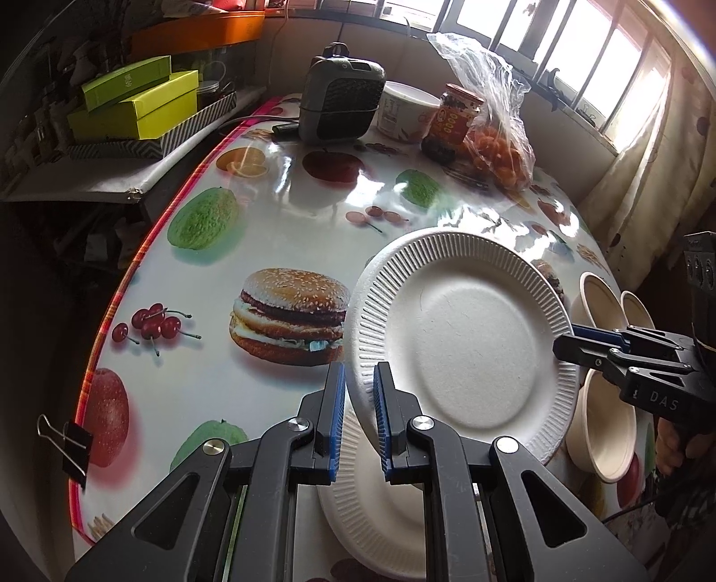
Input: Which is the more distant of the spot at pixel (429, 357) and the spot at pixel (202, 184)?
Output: The spot at pixel (202, 184).
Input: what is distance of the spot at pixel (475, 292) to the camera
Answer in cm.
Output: Approximately 17.5 cm.
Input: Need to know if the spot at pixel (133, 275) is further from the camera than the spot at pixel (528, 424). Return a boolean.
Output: True
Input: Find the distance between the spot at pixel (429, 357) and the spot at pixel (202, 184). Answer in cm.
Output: Approximately 29.6 cm.
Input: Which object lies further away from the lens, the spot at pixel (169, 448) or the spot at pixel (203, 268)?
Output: The spot at pixel (203, 268).
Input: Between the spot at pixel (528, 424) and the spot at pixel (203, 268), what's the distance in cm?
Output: Approximately 27.2 cm.
